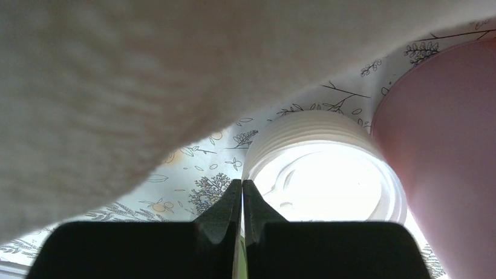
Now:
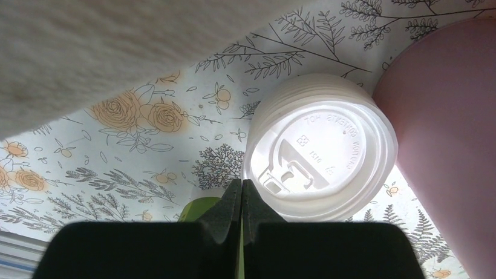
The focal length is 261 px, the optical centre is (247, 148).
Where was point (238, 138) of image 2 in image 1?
[234, 167]
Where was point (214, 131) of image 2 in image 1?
[208, 161]
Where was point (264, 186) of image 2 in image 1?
hidden
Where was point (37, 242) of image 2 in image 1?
hidden
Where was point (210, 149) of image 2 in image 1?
[206, 178]
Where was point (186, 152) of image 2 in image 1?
[181, 182]
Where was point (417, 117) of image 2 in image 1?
[420, 152]
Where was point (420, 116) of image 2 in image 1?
[424, 152]
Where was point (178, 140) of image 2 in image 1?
[173, 170]
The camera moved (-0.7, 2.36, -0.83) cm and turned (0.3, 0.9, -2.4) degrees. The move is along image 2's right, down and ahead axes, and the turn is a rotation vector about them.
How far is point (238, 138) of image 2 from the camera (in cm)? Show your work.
Same point in image 1: (234, 167)
Lens distortion: small
Corrected for the turn = (234, 167) rotated by (-0.3, -0.9, 2.4) degrees = (229, 168)
Parallax in y = 168 - 138 = 30 px
Pixels from centre = 168 - 148 = 20 px
Depth = (focal length * move down - pixels from centre * move ahead) / parallax = (261 * 2.36 - 20 * (-0.83)) / 30 = (615.96 - (-16.6)) / 30 = 632.56 / 30 = 21.1 cm
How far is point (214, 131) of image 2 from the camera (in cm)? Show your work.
Same point in image 1: (208, 161)
Lens distortion: small
Corrected for the turn = (208, 161) rotated by (-0.3, -0.9, 2.4) degrees = (203, 161)
Parallax in y = 161 - 131 = 30 px
Pixels from centre = 161 - 148 = 13 px
Depth = (focal length * move down - pixels from centre * move ahead) / parallax = (261 * 2.36 - 13 * (-0.83)) / 30 = (615.96 - (-10.79)) / 30 = 626.75 / 30 = 20.9 cm
